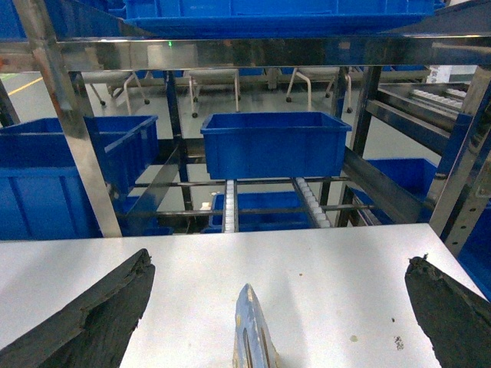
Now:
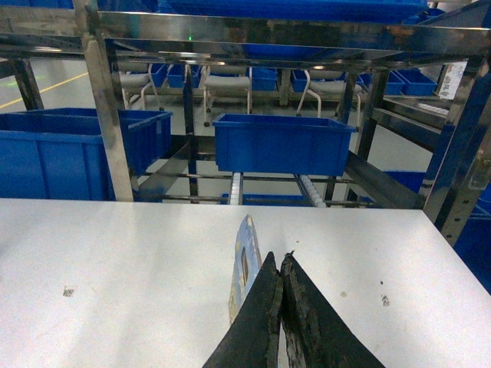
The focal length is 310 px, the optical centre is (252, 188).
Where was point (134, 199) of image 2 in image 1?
[122, 233]
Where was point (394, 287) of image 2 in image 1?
[407, 325]
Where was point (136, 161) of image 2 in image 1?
[122, 179]
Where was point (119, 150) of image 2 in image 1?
[99, 187]
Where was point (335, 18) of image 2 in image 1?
[330, 30]
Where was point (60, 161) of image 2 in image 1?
[38, 196]
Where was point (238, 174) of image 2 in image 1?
[231, 182]
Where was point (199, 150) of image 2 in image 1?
[188, 153]
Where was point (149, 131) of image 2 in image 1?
[134, 142]
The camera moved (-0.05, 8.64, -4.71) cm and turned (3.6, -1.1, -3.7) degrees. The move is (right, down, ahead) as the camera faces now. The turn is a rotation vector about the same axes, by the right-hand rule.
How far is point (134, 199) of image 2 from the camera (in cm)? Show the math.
Match in image 1: (122, 233)
Lens distortion: small
With the camera's turn undone = (122, 233) rotated by (-3.6, 1.1, 3.7) degrees = (124, 244)
Parallax in y = 244 − 199 = 45 px
Pixels from centre = 244 − 188 = 56 px
Depth = (focal length × move down − pixels from centre × move ahead) ÷ parallax = (310 × 8.64 − 56 × (-4.71)) ÷ 45 = (2678.4 − (-263.76)) ÷ 45 = 2942.16 ÷ 45 = 65.4 cm
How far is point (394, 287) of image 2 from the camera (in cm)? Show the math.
Match in image 1: (407, 325)
Lens distortion: small
With the camera's turn undone = (407, 325) rotated by (-3.6, 1.1, 3.7) degrees = (409, 361)
Parallax in y = 361 − 287 = 74 px
Pixels from centre = 361 − 188 = 173 px
Depth = (focal length × move down − pixels from centre × move ahead) ÷ parallax = (310 × 8.64 − 173 × (-4.71)) ÷ 74 = (2678.4 − (-814.83)) ÷ 74 = 3493.23 ÷ 74 = 47.2 cm
